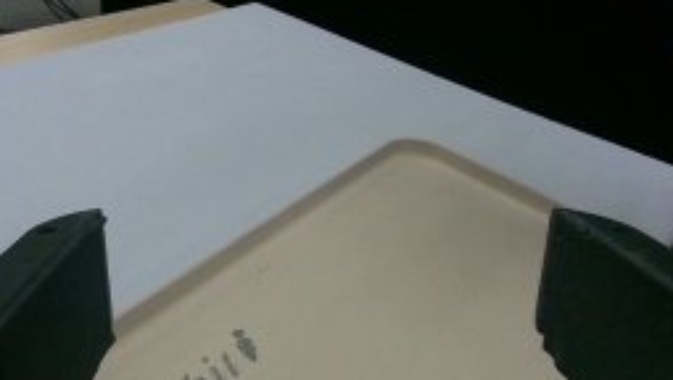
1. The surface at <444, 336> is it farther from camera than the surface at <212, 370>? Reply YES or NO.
YES
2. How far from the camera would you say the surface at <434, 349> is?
About 298 mm
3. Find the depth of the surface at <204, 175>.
About 385 mm
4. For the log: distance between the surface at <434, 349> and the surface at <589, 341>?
About 217 mm
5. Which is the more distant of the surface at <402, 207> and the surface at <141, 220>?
The surface at <402, 207>
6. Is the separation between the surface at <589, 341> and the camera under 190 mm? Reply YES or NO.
YES
